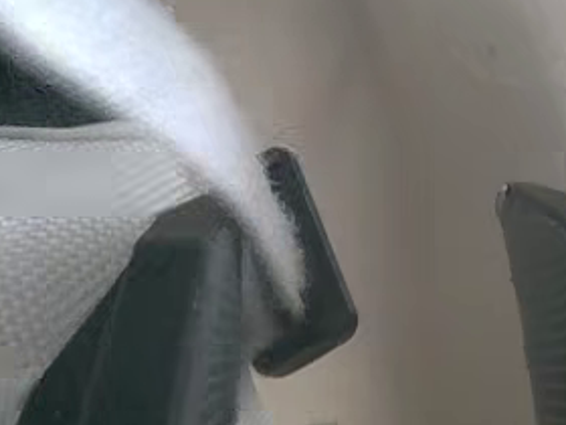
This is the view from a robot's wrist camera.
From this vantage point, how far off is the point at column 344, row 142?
~7.7 inches
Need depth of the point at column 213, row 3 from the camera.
~7.9 inches
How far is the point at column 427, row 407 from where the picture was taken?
~6.7 inches
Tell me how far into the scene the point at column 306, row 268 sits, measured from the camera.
~4.1 inches
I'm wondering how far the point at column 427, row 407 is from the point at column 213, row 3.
~4.3 inches
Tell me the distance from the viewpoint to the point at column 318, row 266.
~4.0 inches
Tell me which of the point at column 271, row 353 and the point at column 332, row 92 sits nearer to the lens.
the point at column 271, row 353
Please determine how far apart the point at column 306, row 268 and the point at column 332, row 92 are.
~4.2 inches
